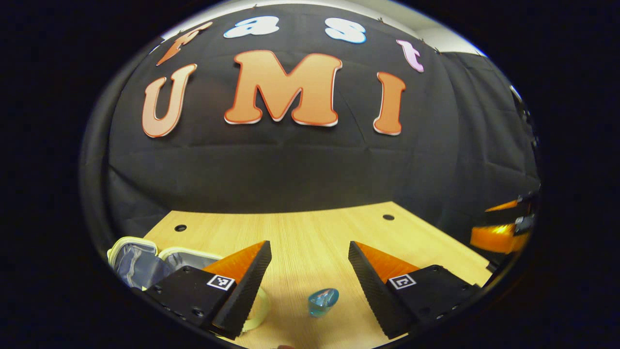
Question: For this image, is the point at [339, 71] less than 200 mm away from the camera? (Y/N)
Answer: N

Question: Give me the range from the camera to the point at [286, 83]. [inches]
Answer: 16.9 in

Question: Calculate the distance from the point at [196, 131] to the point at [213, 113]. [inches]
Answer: 3.6 in

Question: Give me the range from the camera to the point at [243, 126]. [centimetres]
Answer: 45.9 cm

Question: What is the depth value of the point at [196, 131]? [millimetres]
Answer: 408 mm

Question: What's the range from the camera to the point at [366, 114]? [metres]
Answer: 0.530 m

